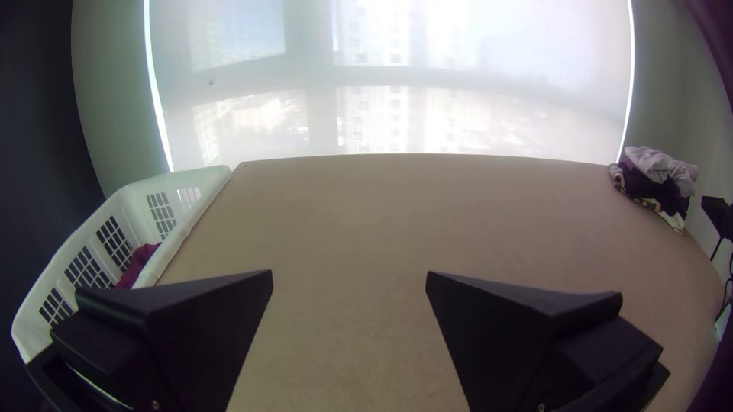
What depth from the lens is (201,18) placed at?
1.778 feet

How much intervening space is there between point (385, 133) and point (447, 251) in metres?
0.53

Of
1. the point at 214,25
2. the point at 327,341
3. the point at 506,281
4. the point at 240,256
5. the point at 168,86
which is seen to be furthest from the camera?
the point at 168,86

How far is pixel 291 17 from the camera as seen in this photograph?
568 millimetres

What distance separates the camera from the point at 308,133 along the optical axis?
75.0cm

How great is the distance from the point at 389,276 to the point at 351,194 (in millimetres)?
184

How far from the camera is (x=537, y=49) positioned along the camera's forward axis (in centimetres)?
56.8

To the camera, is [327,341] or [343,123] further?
[343,123]

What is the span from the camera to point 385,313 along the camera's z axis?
23.1 centimetres

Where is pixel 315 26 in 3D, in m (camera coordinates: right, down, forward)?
(-0.088, -0.503, 0.585)

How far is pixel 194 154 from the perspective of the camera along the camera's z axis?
78.2 centimetres

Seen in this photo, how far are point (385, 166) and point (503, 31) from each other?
0.62m

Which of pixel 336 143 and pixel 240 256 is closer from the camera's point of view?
pixel 240 256

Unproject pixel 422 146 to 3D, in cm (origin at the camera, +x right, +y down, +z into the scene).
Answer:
(22.7, -19.6, 76.7)

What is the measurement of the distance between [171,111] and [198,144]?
164mm

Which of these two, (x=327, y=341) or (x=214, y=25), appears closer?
(x=327, y=341)

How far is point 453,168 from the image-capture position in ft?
1.62

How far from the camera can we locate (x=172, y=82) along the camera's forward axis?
0.64 metres

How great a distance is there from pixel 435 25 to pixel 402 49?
0.431 ft

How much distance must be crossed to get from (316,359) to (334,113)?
0.67 m

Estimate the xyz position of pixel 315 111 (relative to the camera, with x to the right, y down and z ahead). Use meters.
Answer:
(-0.093, -0.288, 0.716)

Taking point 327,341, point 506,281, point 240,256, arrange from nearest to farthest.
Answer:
point 327,341 < point 506,281 < point 240,256

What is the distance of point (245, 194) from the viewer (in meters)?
0.44
